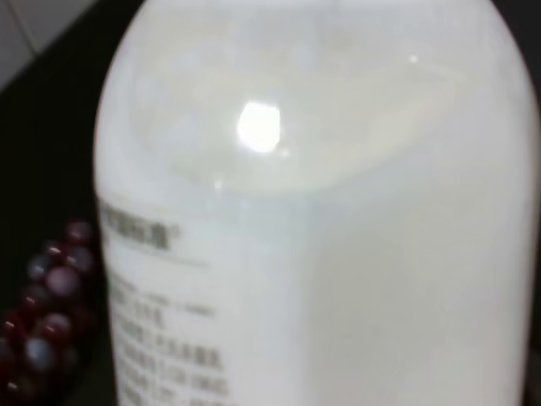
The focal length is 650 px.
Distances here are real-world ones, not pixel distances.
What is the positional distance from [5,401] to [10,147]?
0.704 ft

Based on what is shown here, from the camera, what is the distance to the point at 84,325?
1.356 ft

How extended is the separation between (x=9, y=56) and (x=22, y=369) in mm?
295

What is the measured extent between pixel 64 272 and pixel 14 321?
1.57 inches

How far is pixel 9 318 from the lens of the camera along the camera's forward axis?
1.318 ft

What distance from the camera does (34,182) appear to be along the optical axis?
487 mm

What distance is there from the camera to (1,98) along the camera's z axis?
1.759 feet

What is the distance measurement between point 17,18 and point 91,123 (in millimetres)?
132

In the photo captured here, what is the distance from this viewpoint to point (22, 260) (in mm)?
450

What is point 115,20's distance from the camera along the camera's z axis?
1.890ft

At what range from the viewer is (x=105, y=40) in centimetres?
56.4

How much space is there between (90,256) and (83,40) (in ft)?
0.744

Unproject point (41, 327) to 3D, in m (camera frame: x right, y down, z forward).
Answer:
(-0.138, 0.075, 0.397)

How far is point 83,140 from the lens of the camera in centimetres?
50.5

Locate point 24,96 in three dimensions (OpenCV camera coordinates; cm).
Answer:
(-20.0, -8.6, 53.6)

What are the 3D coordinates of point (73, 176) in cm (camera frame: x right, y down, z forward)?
(-14.6, -1.9, 48.7)

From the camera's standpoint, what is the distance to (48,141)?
0.508 metres

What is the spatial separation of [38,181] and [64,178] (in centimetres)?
1.9
